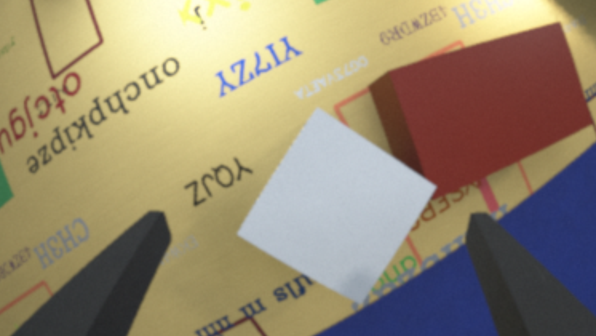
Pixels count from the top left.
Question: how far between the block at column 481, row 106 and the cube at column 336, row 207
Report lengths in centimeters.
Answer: 8.2 centimeters

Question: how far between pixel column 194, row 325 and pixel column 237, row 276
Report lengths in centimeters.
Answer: 4.2 centimeters

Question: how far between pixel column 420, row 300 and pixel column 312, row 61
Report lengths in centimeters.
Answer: 99.4 centimeters

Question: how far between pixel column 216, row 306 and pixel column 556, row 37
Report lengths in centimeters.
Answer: 23.7 centimeters

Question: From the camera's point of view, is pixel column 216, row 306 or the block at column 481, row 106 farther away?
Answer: pixel column 216, row 306

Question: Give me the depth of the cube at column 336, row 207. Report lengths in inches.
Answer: 5.5 inches

